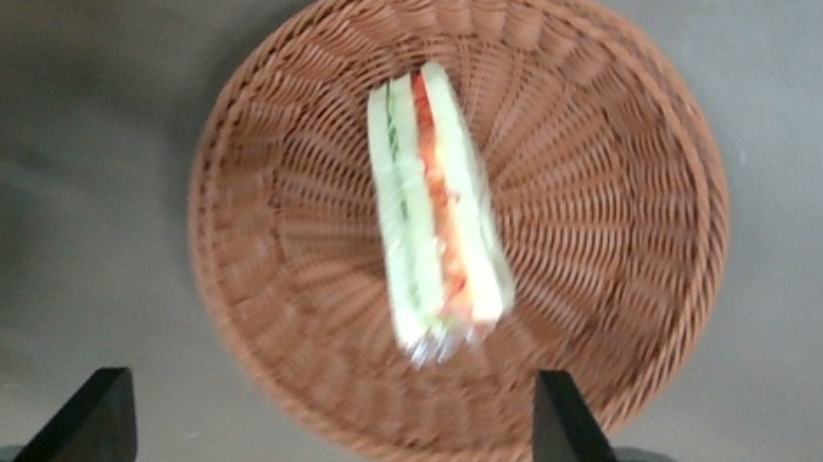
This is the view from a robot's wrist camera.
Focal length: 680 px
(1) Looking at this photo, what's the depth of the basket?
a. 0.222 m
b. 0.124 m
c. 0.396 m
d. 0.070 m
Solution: c
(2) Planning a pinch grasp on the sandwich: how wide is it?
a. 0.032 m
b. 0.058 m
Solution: b
